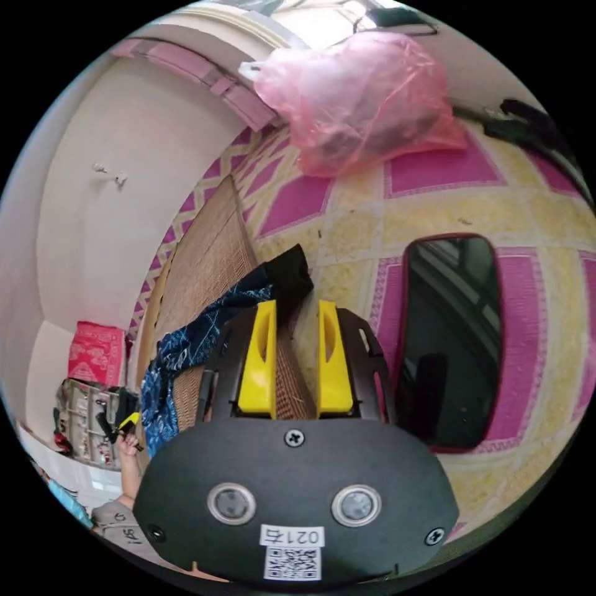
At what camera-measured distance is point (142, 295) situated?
2.185 m

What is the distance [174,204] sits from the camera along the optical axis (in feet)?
5.377

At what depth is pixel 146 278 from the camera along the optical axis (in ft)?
6.761

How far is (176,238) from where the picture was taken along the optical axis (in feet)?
6.329

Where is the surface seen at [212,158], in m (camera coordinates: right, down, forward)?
(-1.026, -1.679, 1.469)

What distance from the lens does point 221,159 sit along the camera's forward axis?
1.525 meters

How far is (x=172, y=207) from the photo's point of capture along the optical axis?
164.8 cm

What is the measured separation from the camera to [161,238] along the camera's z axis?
72.13 inches

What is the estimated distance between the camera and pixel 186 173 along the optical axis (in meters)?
1.461

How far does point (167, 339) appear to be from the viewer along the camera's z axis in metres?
0.550
